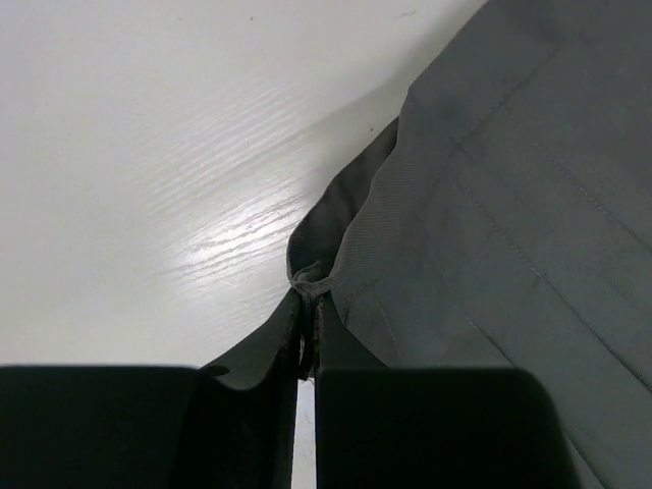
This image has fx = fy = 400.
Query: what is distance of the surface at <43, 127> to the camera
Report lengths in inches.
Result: 8.8
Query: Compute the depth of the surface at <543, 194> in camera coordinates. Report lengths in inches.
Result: 7.0
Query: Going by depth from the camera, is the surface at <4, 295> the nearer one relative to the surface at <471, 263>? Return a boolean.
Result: False
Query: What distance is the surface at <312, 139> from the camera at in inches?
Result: 8.4
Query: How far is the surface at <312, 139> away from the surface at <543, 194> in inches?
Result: 4.6
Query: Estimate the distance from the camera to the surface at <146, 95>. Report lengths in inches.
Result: 8.5
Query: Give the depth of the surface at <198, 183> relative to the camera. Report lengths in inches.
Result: 8.8
